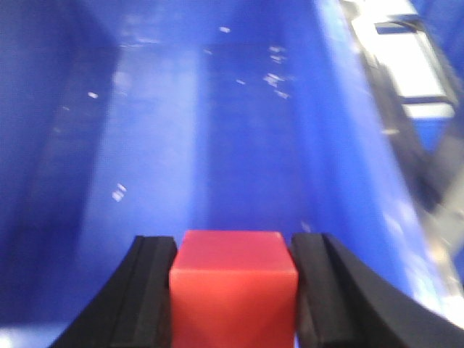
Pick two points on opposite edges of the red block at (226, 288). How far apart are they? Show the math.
Physical span ~ 3.3 cm
Endpoints: (170, 288), (297, 288)
Span in pixels = 297 - 170 = 127 px
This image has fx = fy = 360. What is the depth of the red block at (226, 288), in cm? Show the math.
Distance = focal length * physical span / span in pixels = 360 * 3.3 / 127 = 9.4 cm
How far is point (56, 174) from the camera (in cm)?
41.8
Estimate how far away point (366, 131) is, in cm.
25.2
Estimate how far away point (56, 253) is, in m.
0.362
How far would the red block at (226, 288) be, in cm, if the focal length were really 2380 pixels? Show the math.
Distance = focal length * physical span / span in pixels = 2380 * 3.3 / 127 = 61.8 cm
